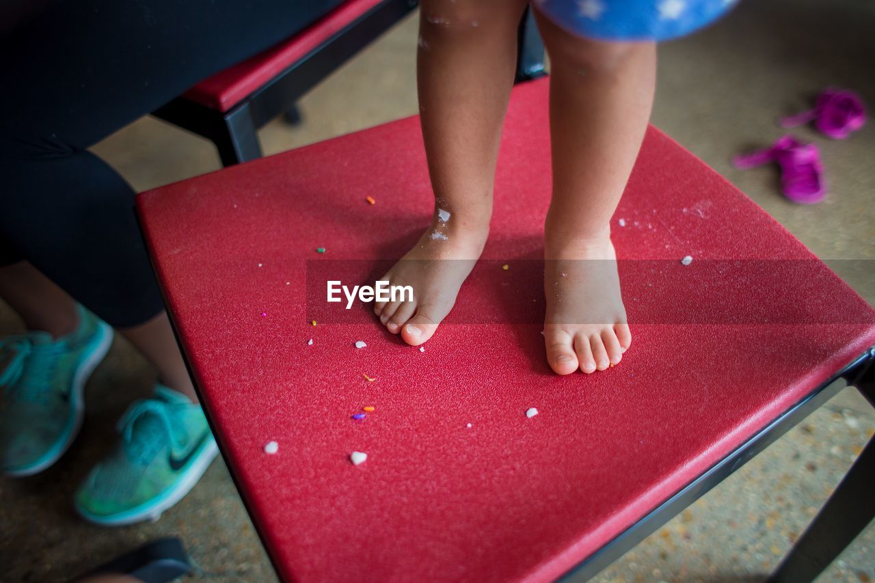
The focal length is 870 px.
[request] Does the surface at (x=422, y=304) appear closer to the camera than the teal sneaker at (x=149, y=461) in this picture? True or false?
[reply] True
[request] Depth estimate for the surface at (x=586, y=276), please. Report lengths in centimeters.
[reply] 69.6 centimeters
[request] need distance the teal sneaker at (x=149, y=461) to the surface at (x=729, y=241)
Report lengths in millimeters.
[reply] 638 millimeters
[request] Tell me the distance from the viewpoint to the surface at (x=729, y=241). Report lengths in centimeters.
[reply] 73.0 centimeters
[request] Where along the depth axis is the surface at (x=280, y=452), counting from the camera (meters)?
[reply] 0.615 meters
